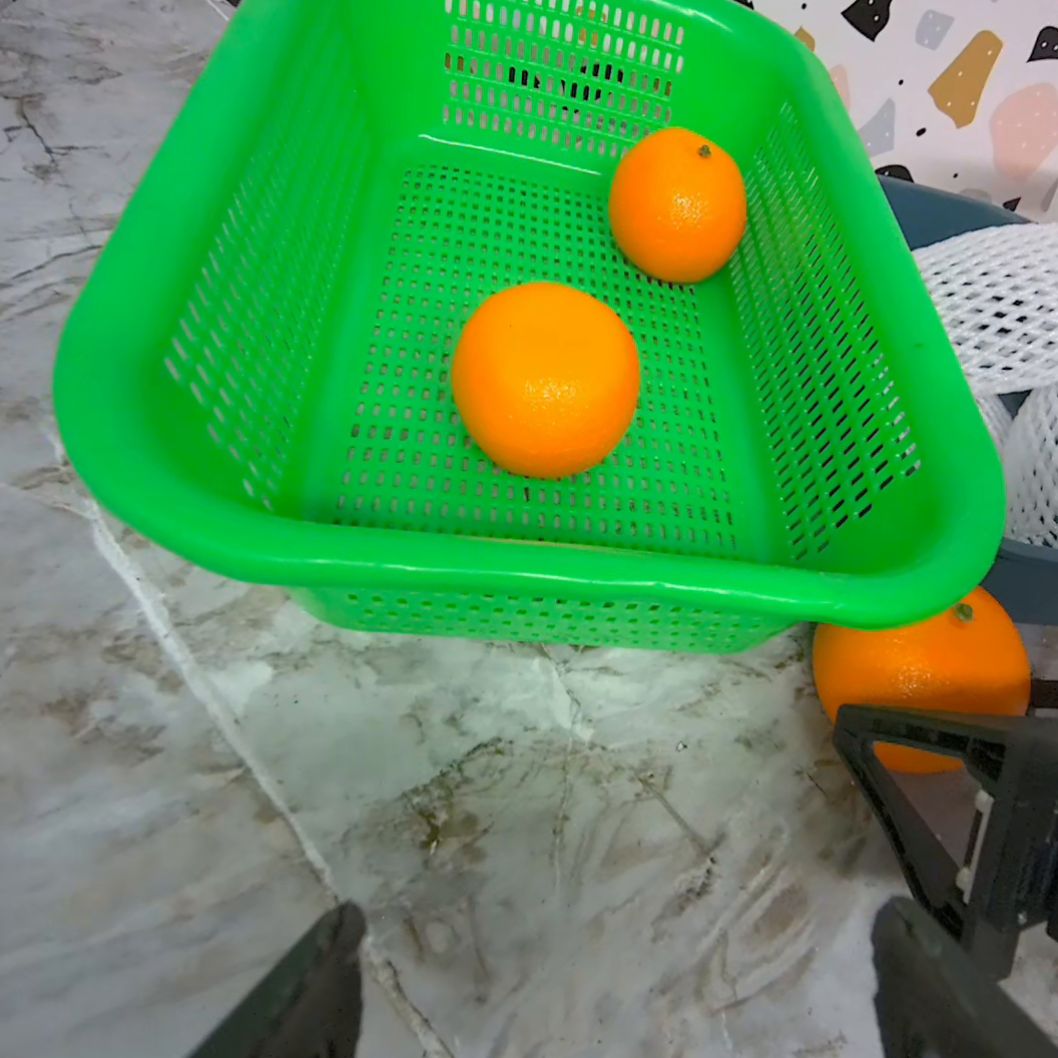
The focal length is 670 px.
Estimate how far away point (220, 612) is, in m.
0.232
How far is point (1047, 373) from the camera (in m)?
0.292
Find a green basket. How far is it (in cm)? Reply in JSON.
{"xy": [429, 91], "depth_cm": 36.9}
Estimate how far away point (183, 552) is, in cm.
14.7
